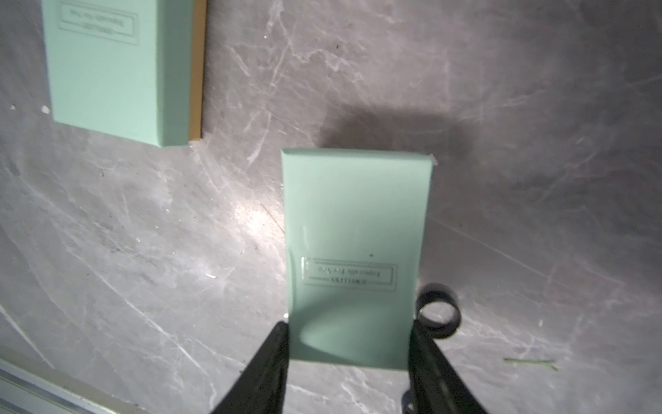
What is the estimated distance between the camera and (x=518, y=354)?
12.6 centimetres

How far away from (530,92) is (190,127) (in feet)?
0.506

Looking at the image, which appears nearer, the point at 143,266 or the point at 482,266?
the point at 482,266

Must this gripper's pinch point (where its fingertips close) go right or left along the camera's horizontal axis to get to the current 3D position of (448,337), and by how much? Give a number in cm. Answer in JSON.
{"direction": "right", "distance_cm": 5.6}

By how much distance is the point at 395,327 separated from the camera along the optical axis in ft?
0.264

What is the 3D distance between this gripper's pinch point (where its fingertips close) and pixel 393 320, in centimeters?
2.7

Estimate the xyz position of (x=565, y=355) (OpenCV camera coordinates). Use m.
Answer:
(0.119, 0.076, 0.123)

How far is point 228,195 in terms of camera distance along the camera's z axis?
12.8 cm

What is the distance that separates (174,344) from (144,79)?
0.153m

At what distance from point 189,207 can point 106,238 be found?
6.4cm

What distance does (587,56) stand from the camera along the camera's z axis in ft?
0.311

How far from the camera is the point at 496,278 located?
4.68 inches

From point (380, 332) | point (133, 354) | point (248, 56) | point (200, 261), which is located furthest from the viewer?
point (133, 354)

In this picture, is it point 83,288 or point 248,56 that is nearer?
point 248,56

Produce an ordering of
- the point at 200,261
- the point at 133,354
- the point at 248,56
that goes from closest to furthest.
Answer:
1. the point at 248,56
2. the point at 200,261
3. the point at 133,354

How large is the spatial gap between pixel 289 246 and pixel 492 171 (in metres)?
0.097

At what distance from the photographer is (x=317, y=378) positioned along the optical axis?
0.147 metres

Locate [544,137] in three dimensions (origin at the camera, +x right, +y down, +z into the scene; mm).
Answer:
(90, -27, 103)

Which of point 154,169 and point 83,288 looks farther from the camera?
point 83,288

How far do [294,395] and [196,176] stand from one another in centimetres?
14.3

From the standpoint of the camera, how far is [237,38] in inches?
4.31

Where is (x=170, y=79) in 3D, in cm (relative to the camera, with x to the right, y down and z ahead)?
(-6.9, -4.7, 9.4)

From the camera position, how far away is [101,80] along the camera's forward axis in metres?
0.092

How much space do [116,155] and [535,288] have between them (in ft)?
0.771

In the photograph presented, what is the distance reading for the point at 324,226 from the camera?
75mm

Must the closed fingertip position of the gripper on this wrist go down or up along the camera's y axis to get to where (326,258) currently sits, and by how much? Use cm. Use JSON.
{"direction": "up", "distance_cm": 3.4}

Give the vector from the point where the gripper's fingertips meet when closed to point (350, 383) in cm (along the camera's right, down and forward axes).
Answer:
(0.6, 5.4, 5.0)
